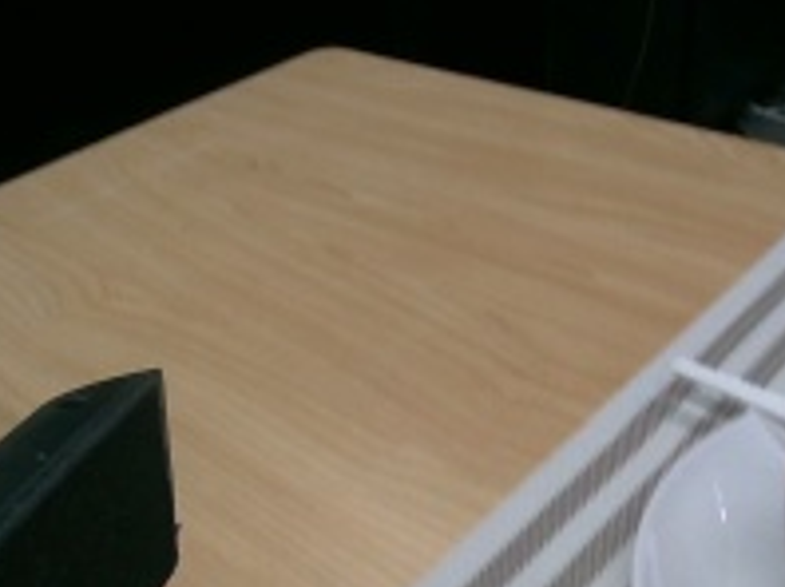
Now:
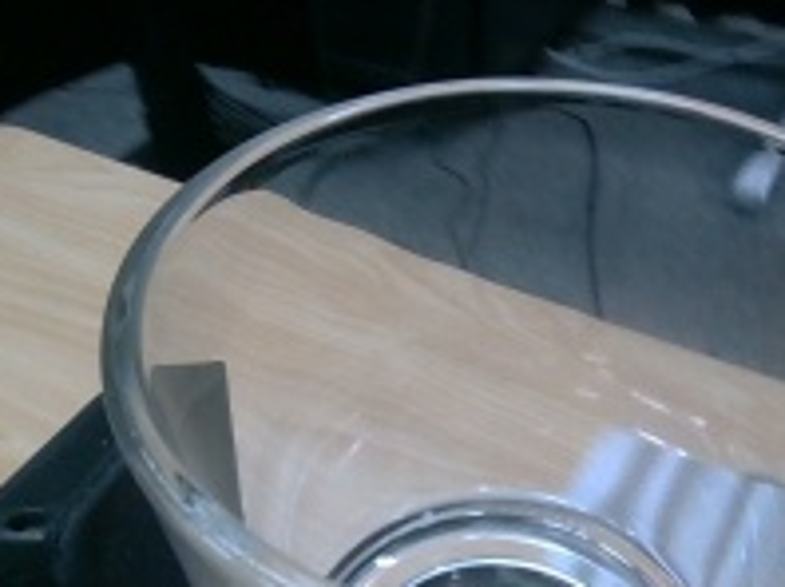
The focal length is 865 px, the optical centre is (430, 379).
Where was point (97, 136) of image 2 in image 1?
hidden
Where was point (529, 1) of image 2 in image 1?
[736, 54]
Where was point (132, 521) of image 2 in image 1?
on the gripper
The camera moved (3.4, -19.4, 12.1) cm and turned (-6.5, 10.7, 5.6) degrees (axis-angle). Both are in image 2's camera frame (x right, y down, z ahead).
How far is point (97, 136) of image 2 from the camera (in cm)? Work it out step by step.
Match in image 1: hidden, so can't triangulate
Depth ≈ 135.1 cm
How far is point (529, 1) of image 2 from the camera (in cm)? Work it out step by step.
Match in image 1: (736, 54)
Lens distortion: small
Corrected for the turn = (736, 54) rotated by (6.5, -10.7, -5.6) degrees = (537, -67)
Shift in y = -67 − 1 = -68 px
Pixels from centre = -67 − 379 = -446 px
Depth = (focal length × move down − pixels from centre × move ahead) ÷ shift = (865 × (-19.4) − (-446) × 12.1) ÷ (-68) = (-16781 − (-5396.6)) ÷ (-68) = -11384.4 ÷ (-68) = 167.4 cm
